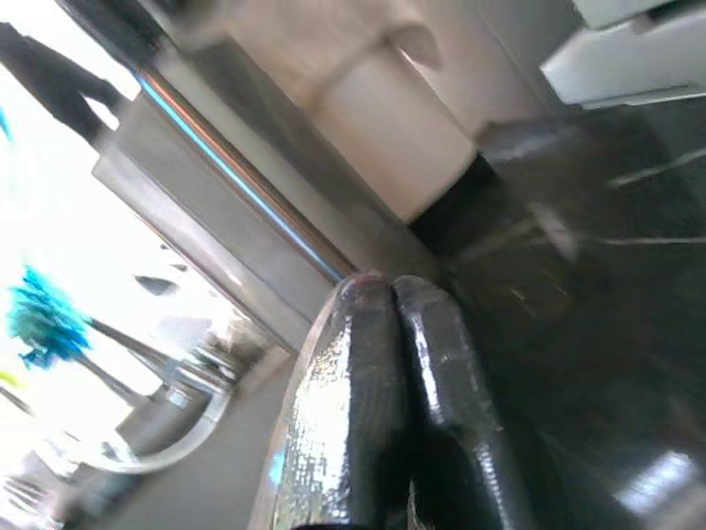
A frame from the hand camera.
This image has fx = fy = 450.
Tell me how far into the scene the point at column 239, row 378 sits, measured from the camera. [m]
About 0.415 meters.
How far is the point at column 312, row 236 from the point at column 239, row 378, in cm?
About 20.2 centimeters.
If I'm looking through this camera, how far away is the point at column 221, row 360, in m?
About 0.414 meters.
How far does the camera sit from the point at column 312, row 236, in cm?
About 27.9 centimeters.
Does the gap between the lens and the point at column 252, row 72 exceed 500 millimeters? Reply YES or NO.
NO.
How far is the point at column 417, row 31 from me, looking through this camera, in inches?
About 14.7 inches.
